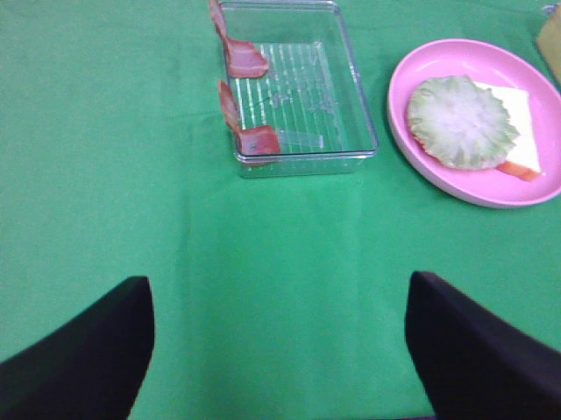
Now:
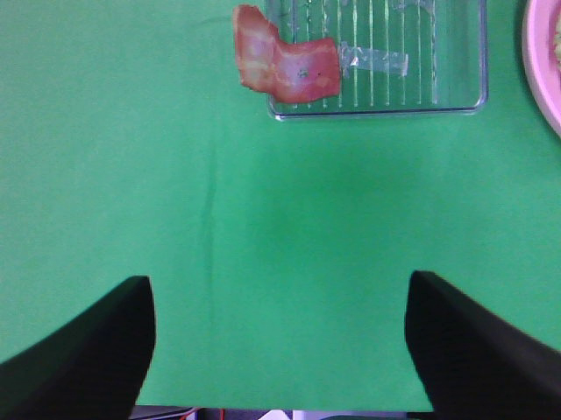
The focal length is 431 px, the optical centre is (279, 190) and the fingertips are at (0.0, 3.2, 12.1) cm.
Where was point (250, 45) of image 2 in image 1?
[227, 105]
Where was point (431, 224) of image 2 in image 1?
[357, 243]
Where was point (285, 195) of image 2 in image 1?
[245, 228]
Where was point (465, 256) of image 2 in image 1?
[386, 265]
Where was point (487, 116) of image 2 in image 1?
[381, 174]
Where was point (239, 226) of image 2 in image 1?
[211, 251]
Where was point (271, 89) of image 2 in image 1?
[238, 136]
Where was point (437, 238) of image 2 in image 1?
[364, 253]
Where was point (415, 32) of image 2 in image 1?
[324, 124]
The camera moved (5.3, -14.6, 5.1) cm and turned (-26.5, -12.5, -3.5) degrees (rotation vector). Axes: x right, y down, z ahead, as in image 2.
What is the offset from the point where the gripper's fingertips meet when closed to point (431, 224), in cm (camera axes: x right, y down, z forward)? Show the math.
In image 1: (357, 243)
Lens distortion: small
With the camera's turn undone = (357, 243) rotated by (26.5, 12.5, 3.5) degrees = (471, 42)
Shift in y = 42 − 224 = -182 px
Pixels from centre = 42 − 190 = -148 px
Depth = (focal length × move down − pixels from centre × move ahead) / shift = (431 × (-14.6) − (-148) × 5.1) / (-182) = (-6292.6 − (-754.8)) / (-182) = -5537.8 / (-182) = 30.4 cm
Right of the camera = (x − centre x) × depth / focal length = (431 − 279) × 30.4 / 431 = 10.7 cm
Down from the camera = (y − centre y) × depth / focal length = (224 − 190) × 30.4 / 431 = 2.4 cm
From the fingertips = (right, down, depth) − fingertips = (10.7, 2.4, 30.4) − (0.0, 3.2, 12.1) = (10.7, -0.8, 18.3) cm
Between the fingers? no
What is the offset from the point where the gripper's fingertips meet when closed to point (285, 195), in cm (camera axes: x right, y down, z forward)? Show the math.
In image 1: (245, 228)
Lens distortion: small
With the camera's turn undone = (245, 228) rotated by (26.5, 12.5, 3.5) degrees = (346, 20)
Shift in y = 20 − 195 = -175 px
Pixels from centre = 20 − 190 = -170 px
Depth = (focal length × move down − pixels from centre × move ahead) / shift = (431 × (-14.6) − (-170) × 5.1) / (-175) = (-6292.6 − (-867)) / (-175) = -5425.6 / (-175) = 31.0 cm
Right of the camera = (x − centre x) × depth / focal length = (285 − 279) × 31.0 / 431 = 0.4 cm
Down from the camera = (y − centre y) × depth / focal length = (195 − 190) × 31.0 / 431 = 0.4 cm
From the fingertips = (right, down, depth) − fingertips = (0.4, 0.4, 31.0) − (0.0, 3.2, 12.1) = (0.4, -2.8, 18.9) cm
Between the fingers? no
